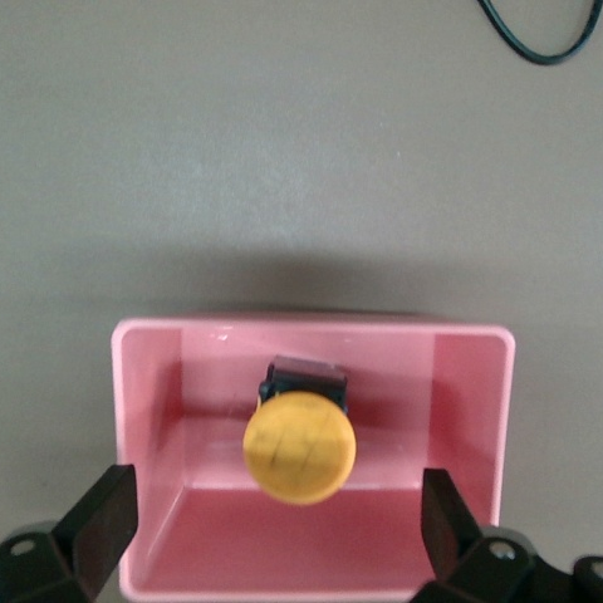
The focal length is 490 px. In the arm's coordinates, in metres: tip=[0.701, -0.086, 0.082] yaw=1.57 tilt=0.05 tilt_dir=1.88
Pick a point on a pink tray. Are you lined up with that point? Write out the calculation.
Pink tray: at (429, 392)
Where the gripper would land: (284, 480)
Error right in the image ≈ 0.074 m
Error up in the image ≈ 0.004 m
Image right, in the arm's axes = (cos(yaw), sin(yaw)) = (cos(1.57), sin(1.57)) = (0.001, 1.000)
Image up, in the arm's axes = (-sin(yaw), cos(yaw)) = (-1.000, 0.001)
Move = error right * image right + error up * image up = 0.074 * (0.001, 1.000) + 0.004 * (-1.000, 0.001) = (-0.004, 0.074) m
New position = tip + move = (0.701, -0.086) + (-0.004, 0.074) = (0.697, -0.012) m
Distance to move = sqrt((-0.004)^2 + 0.074^2) = 0.074 m
Lined up (within 0.02 m)? 0.074 >= 0.02, so no
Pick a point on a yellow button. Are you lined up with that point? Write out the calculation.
Yellow button: at (300, 446)
Where the gripper would land: (284, 480)
Error right in the image ≈ 0.006 m
Error up in the image ≈ 0.011 m
Image right, in the arm's axes = (cos(yaw), sin(yaw)) = (cos(1.57), sin(1.57)) = (0.001, 1.000)
Image up, in the arm's axes = (-sin(yaw), cos(yaw)) = (-1.000, 0.001)
Move = error right * image right + error up * image up = 0.006 * (0.001, 1.000) + 0.011 * (-1.000, 0.001) = (-0.011, 0.006) m
New position = tip + move = (0.701, -0.086) + (-0.011, 0.006) = (0.690, -0.080) m
Distance to move = sqrt((-0.011)^2 + 0.006^2) = 0.013 m
Lined up (within 0.02 m)? 0.013 < 0.02, so yes
